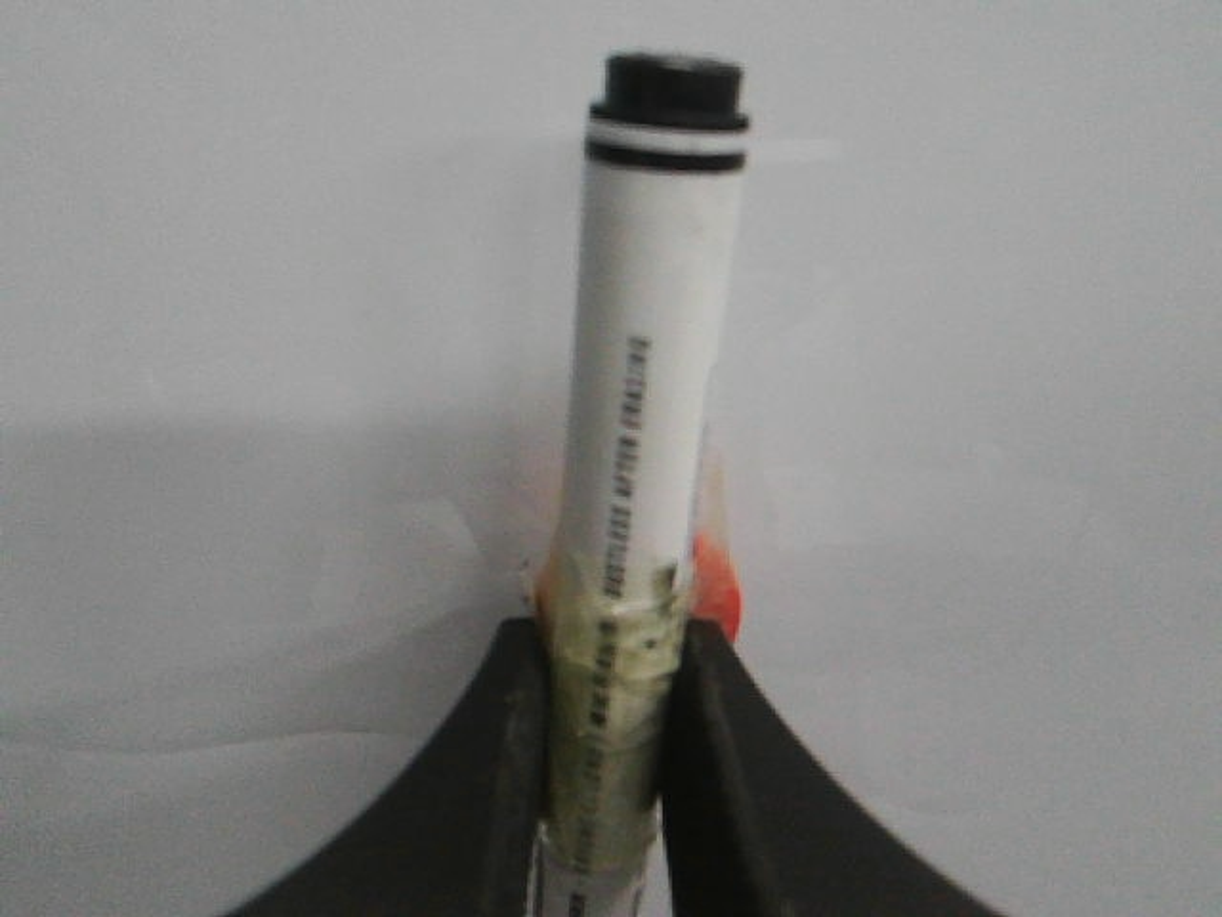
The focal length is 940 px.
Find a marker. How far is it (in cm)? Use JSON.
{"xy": [669, 125], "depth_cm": 7.6}
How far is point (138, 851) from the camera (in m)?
0.154
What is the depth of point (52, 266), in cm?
13.6
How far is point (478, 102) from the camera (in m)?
0.137
